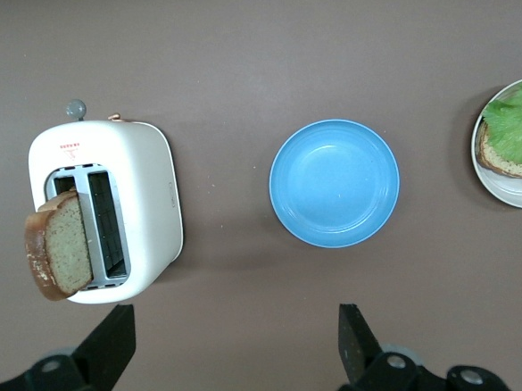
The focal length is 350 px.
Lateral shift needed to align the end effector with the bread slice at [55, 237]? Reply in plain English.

It comes to 202 mm to the left.

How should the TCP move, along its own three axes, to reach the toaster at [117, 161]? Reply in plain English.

Move 155 mm to the left, 64 mm up and 241 mm forward.

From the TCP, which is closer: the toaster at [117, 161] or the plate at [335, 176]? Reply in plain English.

The toaster is nearest.

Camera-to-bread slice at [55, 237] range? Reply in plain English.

I'd estimate 356 mm.

